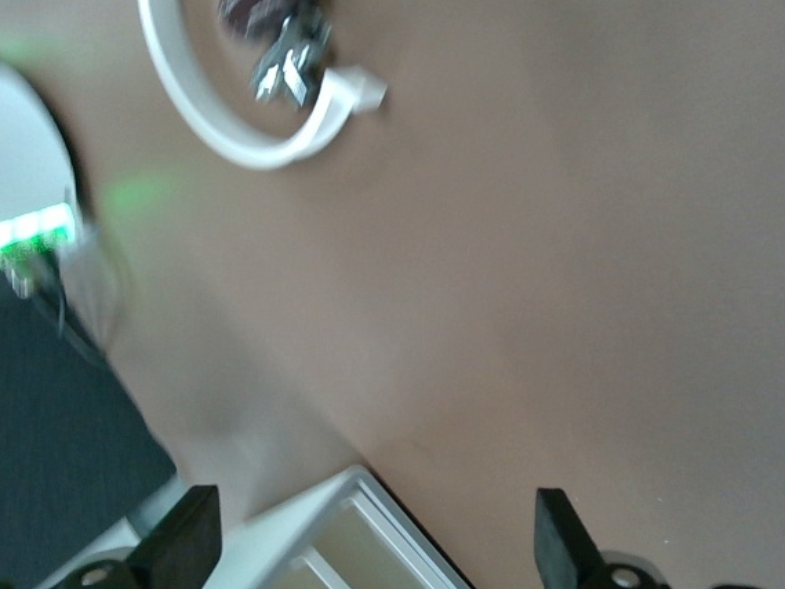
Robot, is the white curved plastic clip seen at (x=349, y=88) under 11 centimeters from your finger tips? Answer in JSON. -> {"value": false}
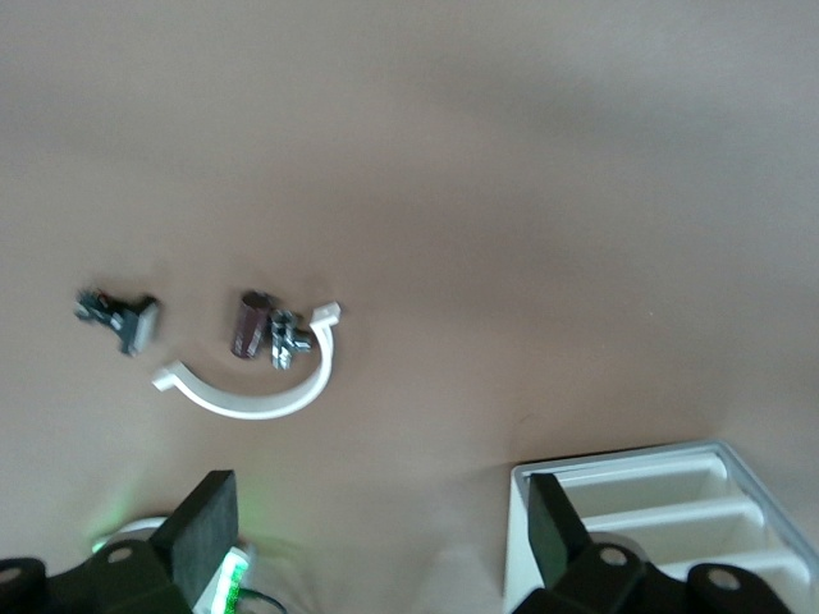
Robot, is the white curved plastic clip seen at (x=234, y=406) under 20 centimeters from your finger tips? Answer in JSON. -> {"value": false}
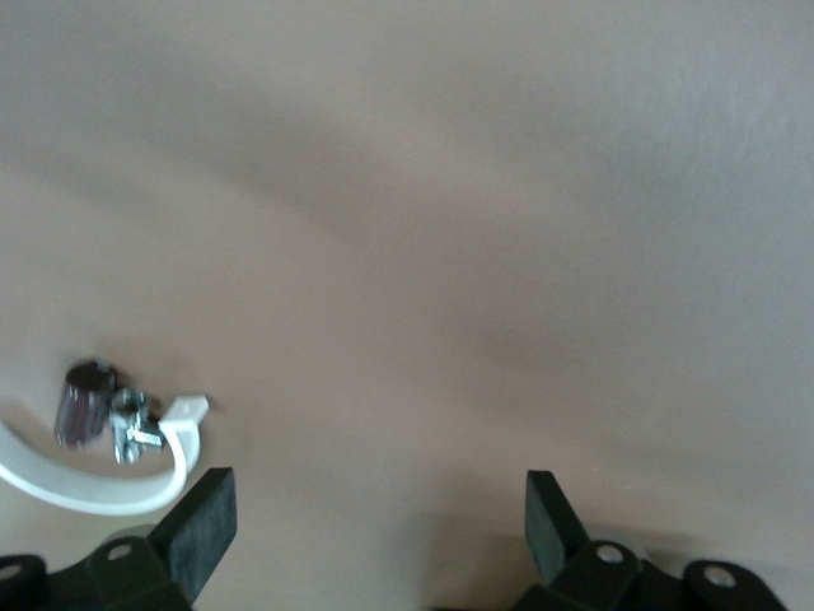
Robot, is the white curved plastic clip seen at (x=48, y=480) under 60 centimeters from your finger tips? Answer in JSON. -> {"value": true}
